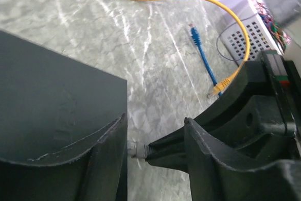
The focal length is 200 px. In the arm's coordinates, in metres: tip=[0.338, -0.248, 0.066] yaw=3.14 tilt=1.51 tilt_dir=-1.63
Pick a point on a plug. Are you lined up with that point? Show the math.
Plug: pixel (137, 150)
Spot straight below the gripper: (114, 141)
Gap right in the picture ~ 0.014 m
Gap up in the picture ~ -0.008 m
Picture right, in the arm's axes = (cos(yaw), sin(yaw)) = (cos(3.14), sin(3.14)) = (-1.000, 0.002)
Picture up, in the arm's axes = (-sin(yaw), cos(yaw)) = (-0.002, -1.000)
Move = gap right * picture right + gap up * picture up = 0.014 * (-1.000, 0.002) + (-0.008) * (-0.002, -1.000) = (-0.014, 0.008) m
Goal = tip + move = (0.338, -0.248) + (-0.014, 0.008) = (0.324, -0.240) m
Distance to move = sqrt((-0.014)**2 + 0.008**2) = 0.016 m
Lined up (within 0.02 m)? 0.016 < 0.02, so yes
